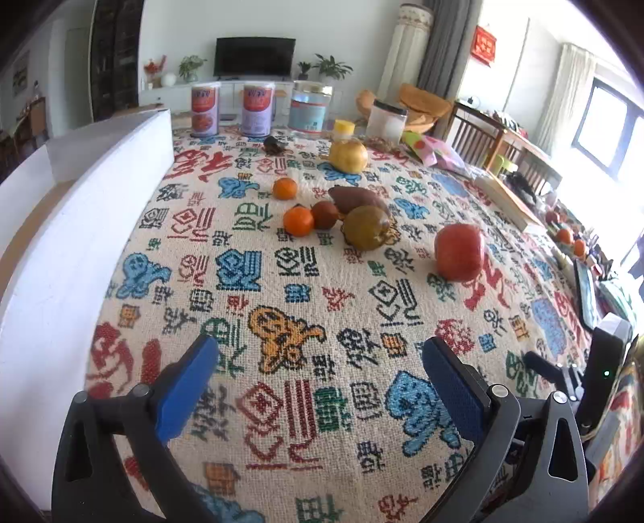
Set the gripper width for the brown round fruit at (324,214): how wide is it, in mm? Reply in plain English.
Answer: Just about 29 mm.
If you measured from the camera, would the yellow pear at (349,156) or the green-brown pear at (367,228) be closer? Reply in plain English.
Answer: The nearer one is the green-brown pear.
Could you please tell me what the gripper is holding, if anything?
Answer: The gripper is open and isn't holding anything.
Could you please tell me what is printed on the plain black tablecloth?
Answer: It isn't plain black; it's cream with colourful patterns.
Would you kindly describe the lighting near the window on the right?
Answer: The window area is very bright and overexposed by daylight.
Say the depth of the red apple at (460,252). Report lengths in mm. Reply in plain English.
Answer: About 225 mm from the camera.
